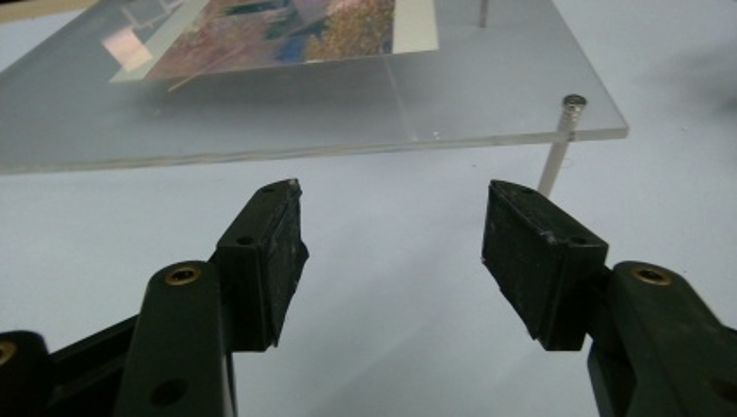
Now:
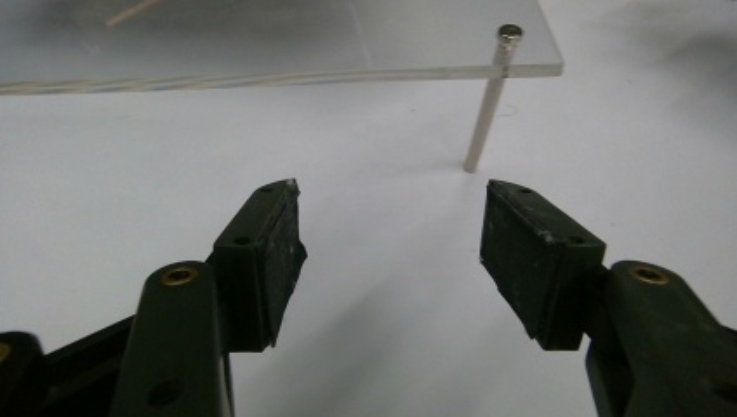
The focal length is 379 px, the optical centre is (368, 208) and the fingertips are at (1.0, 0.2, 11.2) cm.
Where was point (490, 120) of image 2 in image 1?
[555, 174]
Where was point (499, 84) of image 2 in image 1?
[564, 146]
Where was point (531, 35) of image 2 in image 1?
[593, 103]
